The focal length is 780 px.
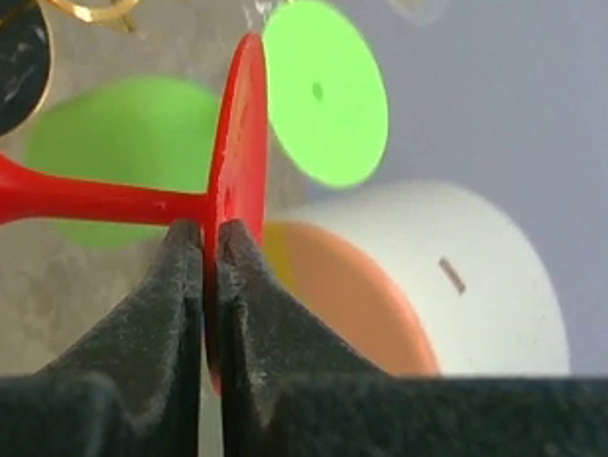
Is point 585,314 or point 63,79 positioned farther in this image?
point 585,314

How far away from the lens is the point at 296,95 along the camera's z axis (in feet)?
0.95

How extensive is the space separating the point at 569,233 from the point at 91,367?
596 millimetres

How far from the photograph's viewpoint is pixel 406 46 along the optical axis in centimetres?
67.9

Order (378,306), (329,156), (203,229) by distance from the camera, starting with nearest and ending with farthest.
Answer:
(203,229) → (329,156) → (378,306)

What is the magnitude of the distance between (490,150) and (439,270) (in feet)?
0.71

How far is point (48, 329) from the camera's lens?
532mm

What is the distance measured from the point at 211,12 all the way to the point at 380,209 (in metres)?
0.29

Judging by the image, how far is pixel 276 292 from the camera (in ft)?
0.34

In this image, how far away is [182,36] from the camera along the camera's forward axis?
0.66m

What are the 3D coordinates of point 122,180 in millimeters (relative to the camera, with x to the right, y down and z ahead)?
(-82, -22, 343)

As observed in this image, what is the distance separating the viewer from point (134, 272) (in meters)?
0.59

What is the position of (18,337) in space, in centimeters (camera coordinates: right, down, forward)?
(-19.3, 7.4, 51.5)

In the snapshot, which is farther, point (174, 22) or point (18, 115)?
point (174, 22)

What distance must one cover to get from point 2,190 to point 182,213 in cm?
4.1

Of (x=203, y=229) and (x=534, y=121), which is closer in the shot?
(x=203, y=229)

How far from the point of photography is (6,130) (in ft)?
1.65

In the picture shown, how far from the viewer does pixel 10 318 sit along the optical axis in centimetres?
51.2

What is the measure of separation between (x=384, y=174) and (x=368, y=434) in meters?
0.69

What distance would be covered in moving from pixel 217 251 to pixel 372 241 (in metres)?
0.34

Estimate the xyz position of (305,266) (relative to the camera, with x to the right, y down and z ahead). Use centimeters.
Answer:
(0.0, 2.2, 45.7)

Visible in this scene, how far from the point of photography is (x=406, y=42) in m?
0.68

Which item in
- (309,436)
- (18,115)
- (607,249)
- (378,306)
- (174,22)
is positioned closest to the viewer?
(309,436)
